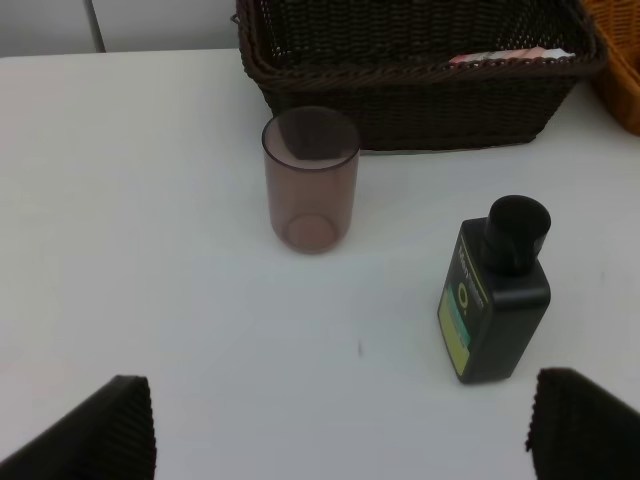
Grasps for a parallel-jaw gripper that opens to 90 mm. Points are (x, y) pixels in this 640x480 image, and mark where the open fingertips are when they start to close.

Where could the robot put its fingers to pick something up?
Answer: [[249, 169], [371, 173]]

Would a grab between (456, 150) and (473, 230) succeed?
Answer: No

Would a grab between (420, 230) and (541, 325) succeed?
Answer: No

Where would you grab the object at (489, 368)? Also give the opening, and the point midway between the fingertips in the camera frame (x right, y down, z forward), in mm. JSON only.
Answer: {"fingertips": [[465, 205], [553, 322]], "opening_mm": 88, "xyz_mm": [101, 9, 340]}

